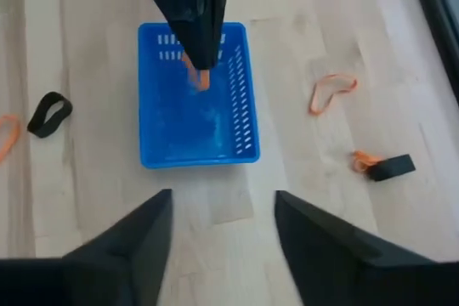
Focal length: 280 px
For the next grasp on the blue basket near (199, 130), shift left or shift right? Left
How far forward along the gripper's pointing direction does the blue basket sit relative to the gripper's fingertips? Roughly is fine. 22 cm
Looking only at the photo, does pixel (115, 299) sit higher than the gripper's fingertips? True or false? False
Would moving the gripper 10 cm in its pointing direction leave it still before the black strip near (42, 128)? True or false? True
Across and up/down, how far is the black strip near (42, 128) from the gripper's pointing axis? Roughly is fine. 18 cm to the left; 2 cm down
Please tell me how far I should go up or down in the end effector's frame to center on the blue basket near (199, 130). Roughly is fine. 3 cm down
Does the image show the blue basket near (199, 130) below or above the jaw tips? Above
